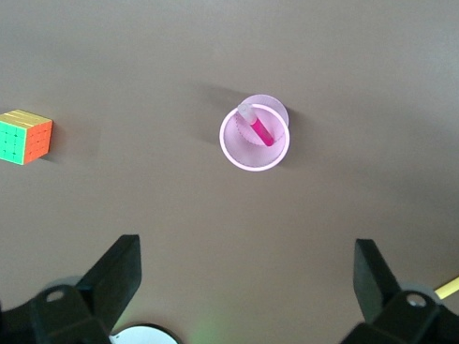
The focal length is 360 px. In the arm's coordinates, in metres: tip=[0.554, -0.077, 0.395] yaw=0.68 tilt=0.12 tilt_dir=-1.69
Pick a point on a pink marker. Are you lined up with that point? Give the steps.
Pink marker: at (245, 112)
Spot straight below the gripper: (283, 130)
Gap right in the image ≈ -0.045 m
Gap up in the image ≈ 0.027 m
Image right, in the arm's axes = (cos(yaw), sin(yaw)) = (cos(0.68), sin(0.68)) = (0.778, 0.629)
Image up, in the arm's axes = (-sin(yaw), cos(yaw)) = (-0.629, 0.778)
Move = gap right · image right + gap up · image up = -0.045 · (0.778, 0.629) + 0.027 · (-0.629, 0.778) = (-0.052, -0.007) m
Target = tip + move = (0.554, -0.077) + (-0.052, -0.007) = (0.502, -0.084) m
Length of the move = √((-0.052)² + (-0.007)²) = 0.052 m
Lined up (within 0.02 m)? 0.052 ≥ 0.02, so no
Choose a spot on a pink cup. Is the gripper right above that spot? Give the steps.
Pink cup: at (244, 147)
Spot straight below the gripper: (283, 130)
Gap right in the image ≈ -0.060 m
Gap up in the image ≈ -0.035 m
Image right, in the arm's axes = (cos(yaw), sin(yaw)) = (cos(0.68), sin(0.68)) = (0.778, 0.629)
Image up, in the arm's axes = (-sin(yaw), cos(yaw)) = (-0.629, 0.778)
Move = gap right · image right + gap up · image up = -0.060 · (0.778, 0.629) + (-0.035) · (-0.629, 0.778) = (-0.025, -0.065) m
Target = tip + move = (0.554, -0.077) + (-0.025, -0.065) = (0.529, -0.142) m
Length of the move = √((-0.025)² + (-0.065)²) = 0.070 m
Lined up (within 0.02 m)? 0.070 ≥ 0.02, so no
